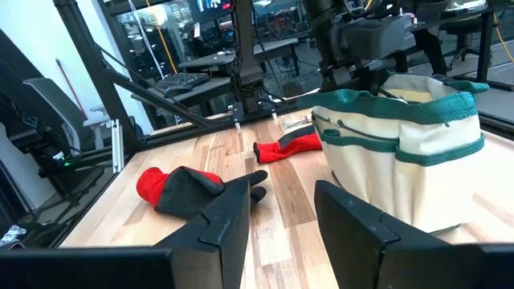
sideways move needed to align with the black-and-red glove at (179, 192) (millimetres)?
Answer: Left 149 millimetres.
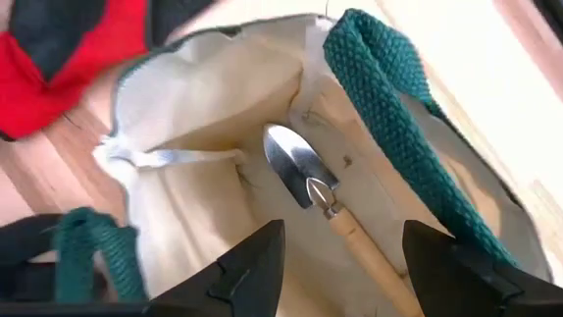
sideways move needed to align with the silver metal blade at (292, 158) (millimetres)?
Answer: Left 30 millimetres.
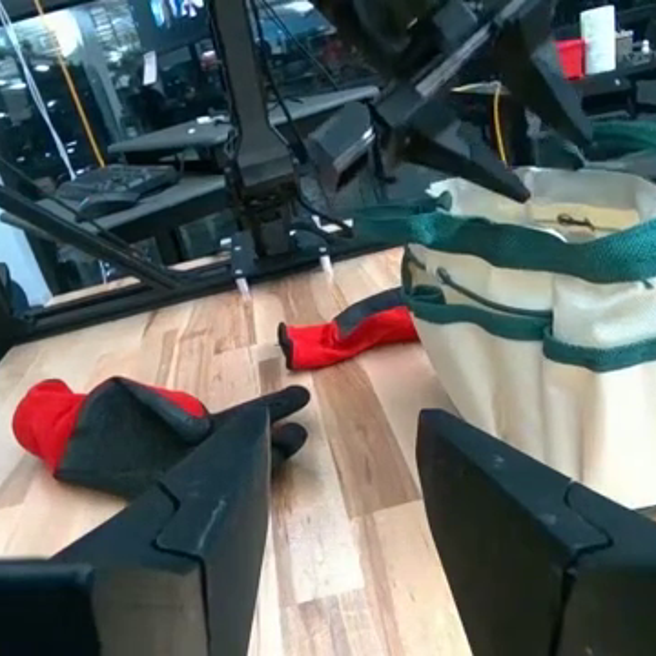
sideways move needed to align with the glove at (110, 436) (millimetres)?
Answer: Left 144 millimetres.
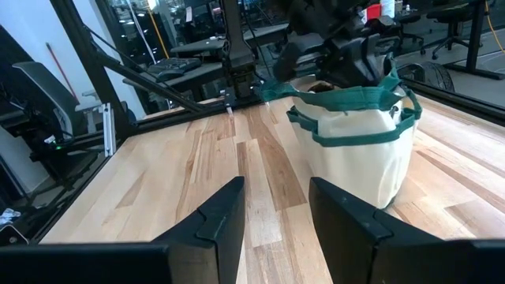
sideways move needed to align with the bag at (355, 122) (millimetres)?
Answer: Right 76 millimetres.
